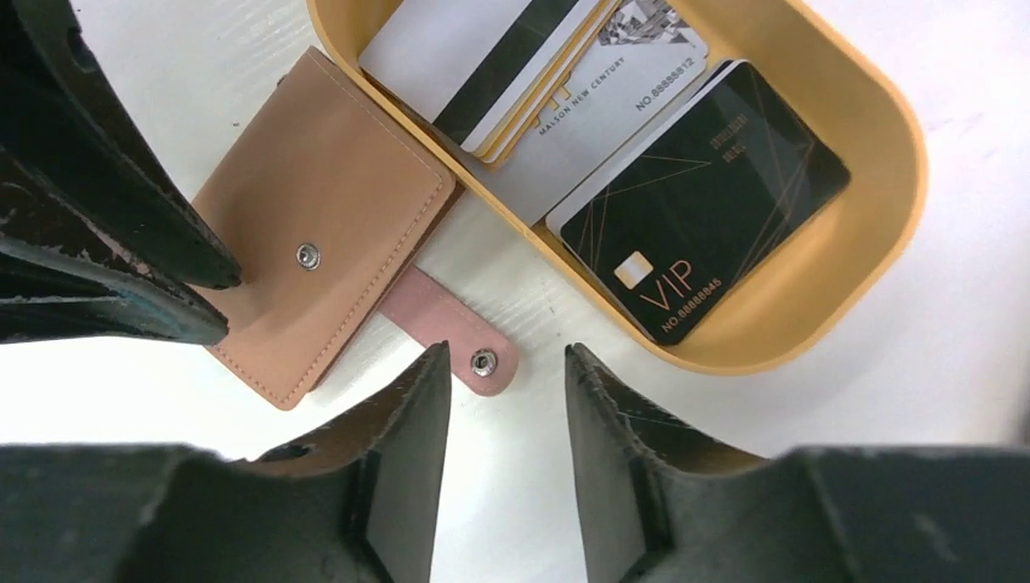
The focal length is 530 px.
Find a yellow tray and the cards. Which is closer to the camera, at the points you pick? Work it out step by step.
Yellow tray: at (869, 261), depth ~ 14.9 cm
Cards: at (697, 201), depth ~ 17.6 cm
Depths: 14.9 < 17.6
Answer: yellow tray
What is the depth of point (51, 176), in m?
0.121
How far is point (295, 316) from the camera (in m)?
0.171
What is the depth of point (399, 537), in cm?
7.9
